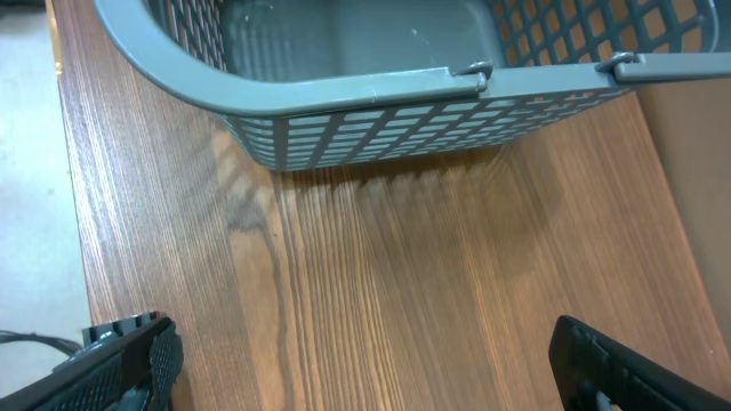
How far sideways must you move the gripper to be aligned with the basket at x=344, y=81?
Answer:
1.0 centimetres to the left to line up with the basket.
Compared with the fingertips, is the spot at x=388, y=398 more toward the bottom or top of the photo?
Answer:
The spot at x=388, y=398 is closer to the bottom edge than the fingertips.
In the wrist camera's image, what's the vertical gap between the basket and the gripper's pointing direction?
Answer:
Shift 4.8 centimetres up to line up.
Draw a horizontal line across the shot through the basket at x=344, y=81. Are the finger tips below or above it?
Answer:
In the shot, the finger tips are below the basket at x=344, y=81.
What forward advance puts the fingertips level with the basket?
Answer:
11.0 centimetres more.
